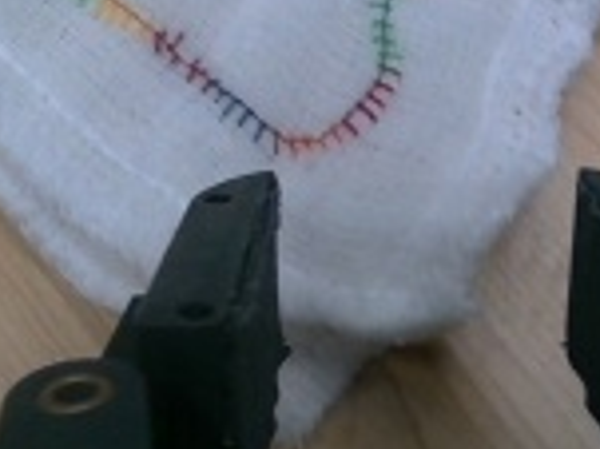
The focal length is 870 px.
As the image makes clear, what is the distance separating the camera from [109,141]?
0.13m

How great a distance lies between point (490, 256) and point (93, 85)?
0.07 m

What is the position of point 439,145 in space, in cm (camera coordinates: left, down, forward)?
(-2.2, -1.3, 13.5)

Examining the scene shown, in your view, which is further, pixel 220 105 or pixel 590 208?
pixel 220 105

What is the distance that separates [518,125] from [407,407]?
48 mm

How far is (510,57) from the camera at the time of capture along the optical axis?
0.465 ft

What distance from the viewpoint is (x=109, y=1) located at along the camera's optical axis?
138mm

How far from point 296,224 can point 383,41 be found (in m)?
0.04

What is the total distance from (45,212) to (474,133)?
6.6 cm

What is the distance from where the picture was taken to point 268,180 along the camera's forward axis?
9.7cm

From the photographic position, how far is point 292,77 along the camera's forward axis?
13.7 cm

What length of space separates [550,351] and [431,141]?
37 mm

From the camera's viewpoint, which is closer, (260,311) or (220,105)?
(260,311)

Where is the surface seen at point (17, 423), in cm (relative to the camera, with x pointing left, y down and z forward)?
(2.0, 1.4, 6.5)

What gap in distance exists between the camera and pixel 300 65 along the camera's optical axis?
5.45 inches

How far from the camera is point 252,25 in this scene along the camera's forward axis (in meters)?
0.14

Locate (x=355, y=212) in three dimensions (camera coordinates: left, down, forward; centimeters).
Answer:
(-0.9, -0.2, 13.1)

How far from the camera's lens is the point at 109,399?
0.07 metres

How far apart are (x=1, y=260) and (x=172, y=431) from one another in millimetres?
62

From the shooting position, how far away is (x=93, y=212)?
12.6 centimetres
